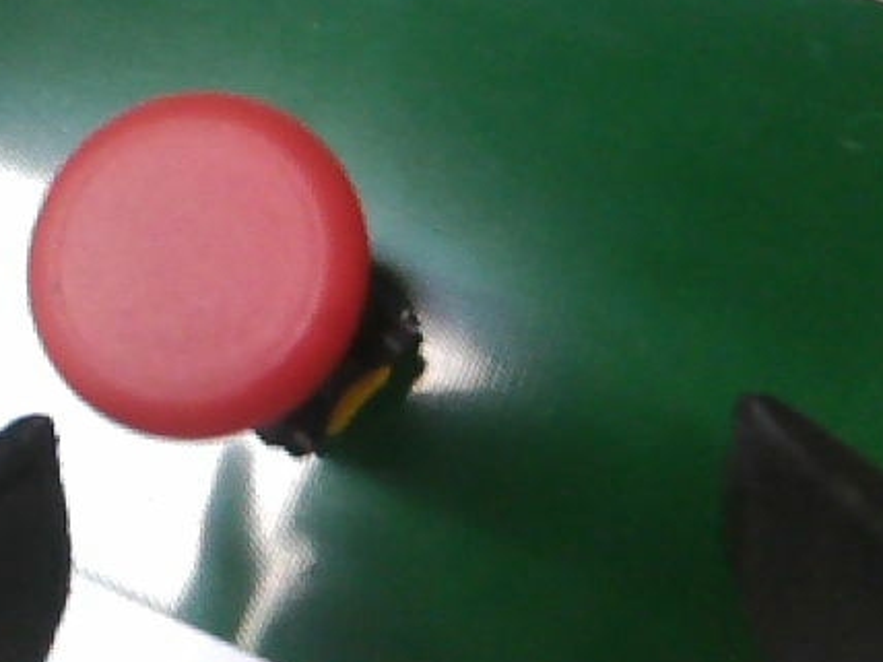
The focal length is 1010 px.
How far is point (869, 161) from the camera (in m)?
0.184
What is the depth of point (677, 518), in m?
0.173
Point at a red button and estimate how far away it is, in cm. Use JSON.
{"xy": [201, 250], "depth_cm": 10.6}
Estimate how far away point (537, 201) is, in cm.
18.6
